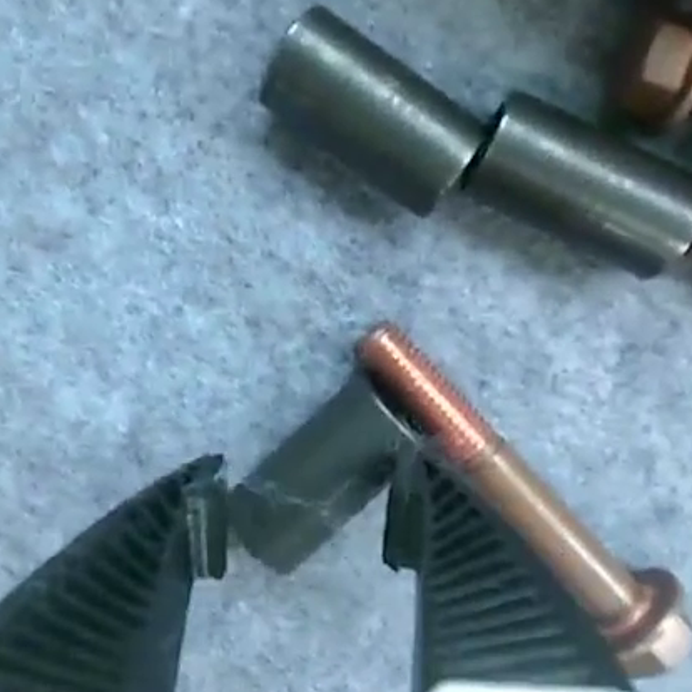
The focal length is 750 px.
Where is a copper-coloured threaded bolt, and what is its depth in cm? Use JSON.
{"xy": [639, 614], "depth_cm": 13.2}
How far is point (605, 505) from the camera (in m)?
0.140
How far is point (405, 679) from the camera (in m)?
0.150
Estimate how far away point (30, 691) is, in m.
0.079
